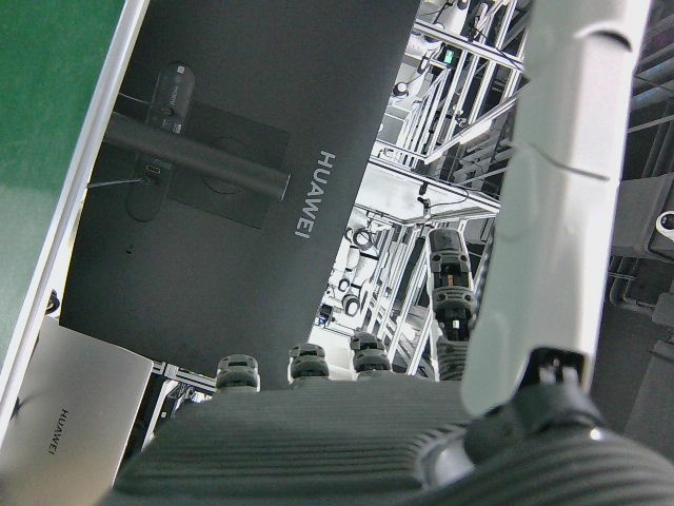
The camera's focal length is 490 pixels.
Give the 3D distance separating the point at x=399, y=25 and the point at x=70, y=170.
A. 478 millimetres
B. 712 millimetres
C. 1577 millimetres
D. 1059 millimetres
A.
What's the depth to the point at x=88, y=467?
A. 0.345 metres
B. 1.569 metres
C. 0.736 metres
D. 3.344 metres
C.
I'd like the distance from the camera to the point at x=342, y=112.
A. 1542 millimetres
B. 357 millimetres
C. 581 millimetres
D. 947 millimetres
C.
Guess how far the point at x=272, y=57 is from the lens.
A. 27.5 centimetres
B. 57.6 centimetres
B.
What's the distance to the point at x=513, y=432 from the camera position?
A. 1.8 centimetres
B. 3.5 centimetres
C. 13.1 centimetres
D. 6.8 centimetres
D.
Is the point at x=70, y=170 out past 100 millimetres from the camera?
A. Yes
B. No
A.
